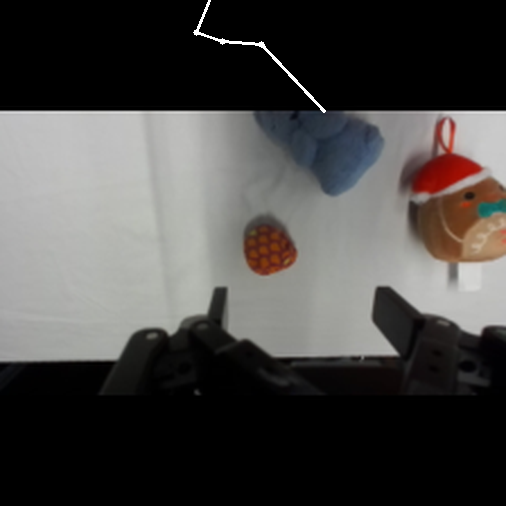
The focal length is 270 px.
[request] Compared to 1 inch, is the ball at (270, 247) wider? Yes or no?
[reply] yes
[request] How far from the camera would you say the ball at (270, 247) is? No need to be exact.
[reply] around 13 inches
